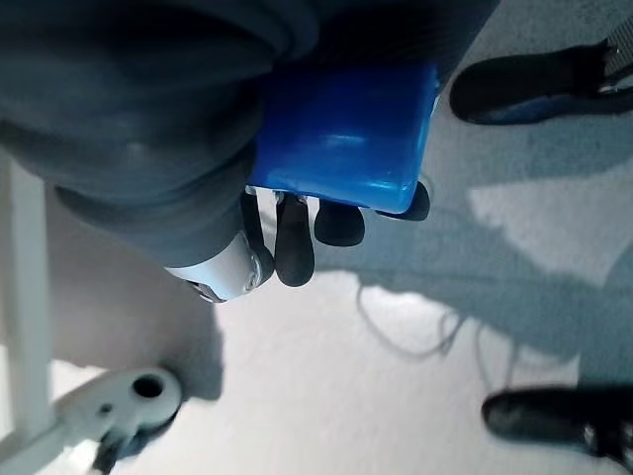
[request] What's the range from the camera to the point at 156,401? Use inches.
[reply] 18.1 in
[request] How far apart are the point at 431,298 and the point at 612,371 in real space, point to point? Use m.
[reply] 0.221 m
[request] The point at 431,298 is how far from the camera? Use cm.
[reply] 41.2 cm
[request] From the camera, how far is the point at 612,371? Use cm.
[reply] 36.9 cm
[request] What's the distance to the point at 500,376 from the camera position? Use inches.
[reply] 15.7 in
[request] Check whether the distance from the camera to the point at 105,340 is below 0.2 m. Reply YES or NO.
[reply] NO
